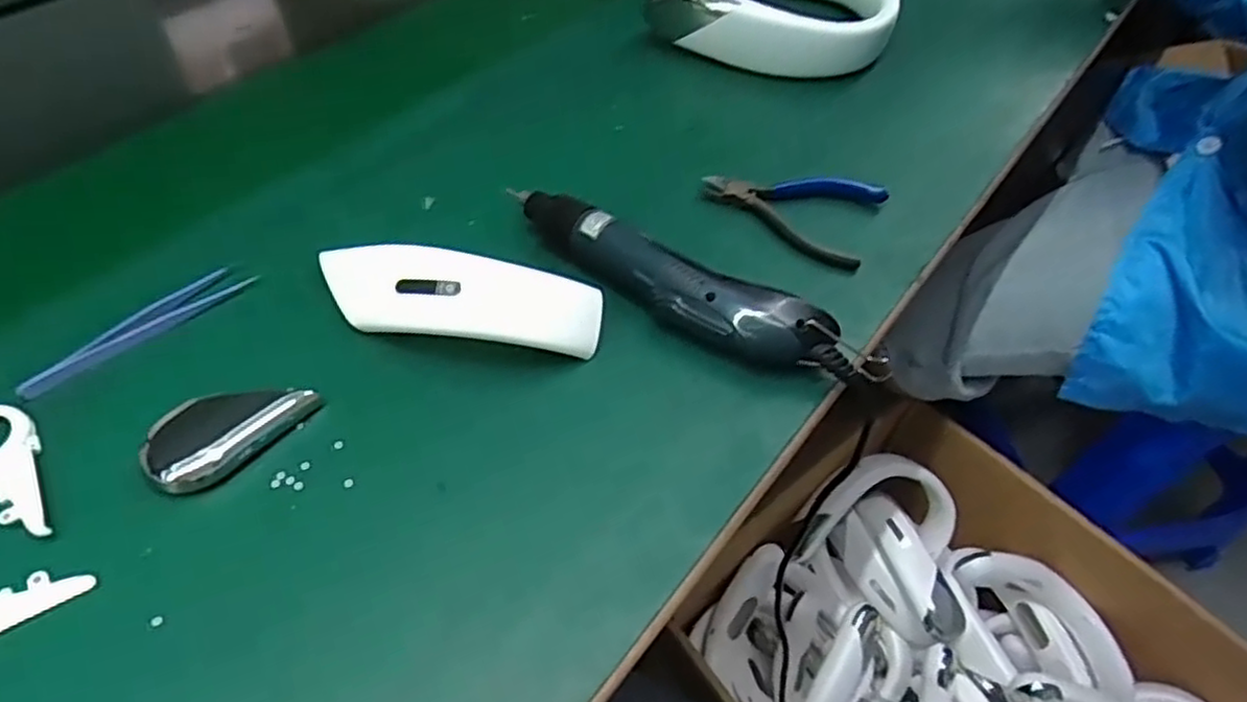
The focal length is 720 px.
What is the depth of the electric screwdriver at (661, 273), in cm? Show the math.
Edge pixels: (527, 218), (851, 363)
True size parallel to the image plane ≈ 21.2 cm
Size in the image = sqrt((851 - 527)^2 + (363 - 218)^2) = 355 px
Depth = focal length * true size / size in the image = 720 * 21.2 / 355 = 43.0 cm
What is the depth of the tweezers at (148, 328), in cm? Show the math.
Edge pixels: (16, 396), (254, 276)
True size parallel to the image plane ≈ 15.0 cm
Size in the image = sqrt((254 - 16)^2 + (396 - 276)^2) = 267 px
Depth = focal length * true size / size in the image = 720 * 15.0 / 267 = 40.4 cm
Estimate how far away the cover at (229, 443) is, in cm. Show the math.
Edge pixels: (167, 494), (309, 389)
True size parallel to the image plane ≈ 9.0 cm
Size in the image = sqrt((309 - 167)^2 + (494 - 389)^2) = 177 px
Depth = focal length * true size / size in the image = 720 * 9.0 / 177 = 36.6 cm
